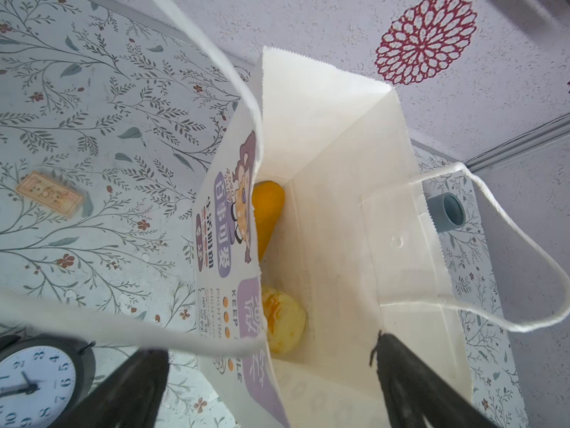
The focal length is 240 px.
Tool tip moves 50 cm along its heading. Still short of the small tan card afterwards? No
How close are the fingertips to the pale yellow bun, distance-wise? Around 16.9 cm
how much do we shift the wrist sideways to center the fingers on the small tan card Left by 26.7 cm
